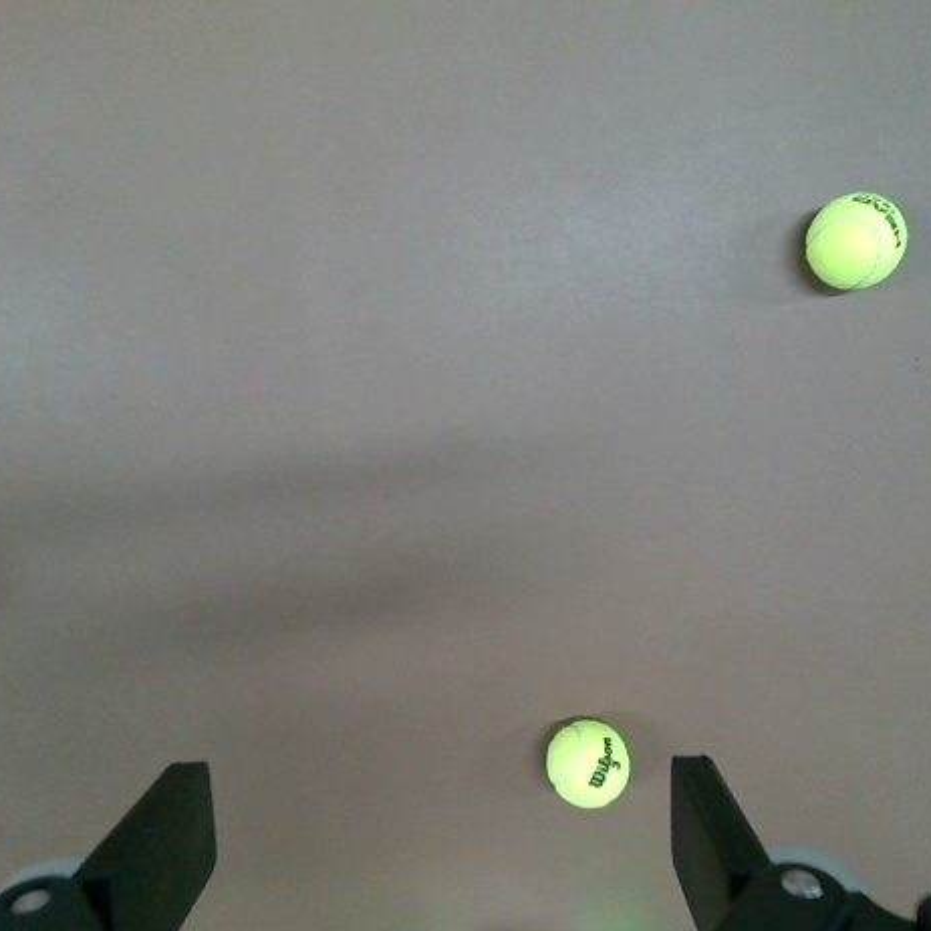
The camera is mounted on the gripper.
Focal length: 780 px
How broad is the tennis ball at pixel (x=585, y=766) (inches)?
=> 3 inches
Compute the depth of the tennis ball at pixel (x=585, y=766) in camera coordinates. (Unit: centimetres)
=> 62 centimetres
